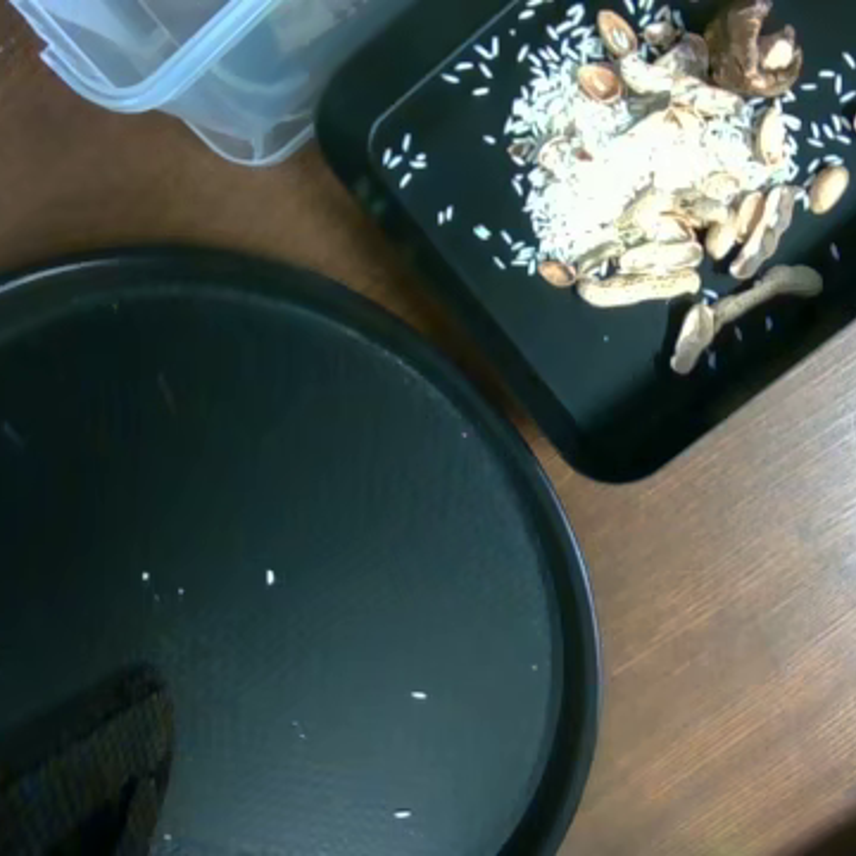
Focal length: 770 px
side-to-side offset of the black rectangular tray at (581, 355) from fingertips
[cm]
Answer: 1.9 cm right.
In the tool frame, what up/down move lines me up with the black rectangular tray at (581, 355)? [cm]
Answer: Move the gripper 3.6 cm down.
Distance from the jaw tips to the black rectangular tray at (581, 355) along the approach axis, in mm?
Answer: I'd say 233 mm.
